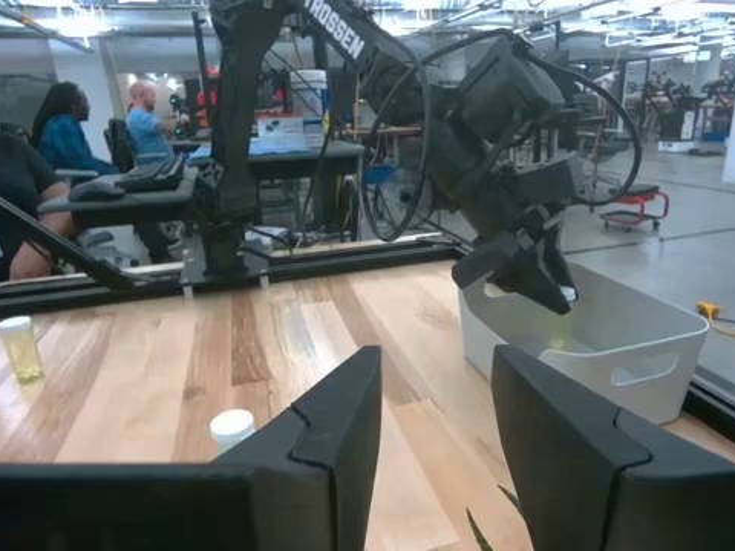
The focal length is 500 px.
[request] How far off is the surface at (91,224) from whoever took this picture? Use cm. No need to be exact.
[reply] The surface at (91,224) sits about 113 cm away.
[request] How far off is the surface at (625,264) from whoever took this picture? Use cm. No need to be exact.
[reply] The surface at (625,264) sits about 314 cm away.
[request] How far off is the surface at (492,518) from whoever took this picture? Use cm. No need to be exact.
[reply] The surface at (492,518) sits about 31 cm away.
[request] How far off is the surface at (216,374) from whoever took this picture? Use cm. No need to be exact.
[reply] The surface at (216,374) sits about 50 cm away.
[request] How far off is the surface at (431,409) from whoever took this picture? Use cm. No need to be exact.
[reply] The surface at (431,409) sits about 42 cm away.
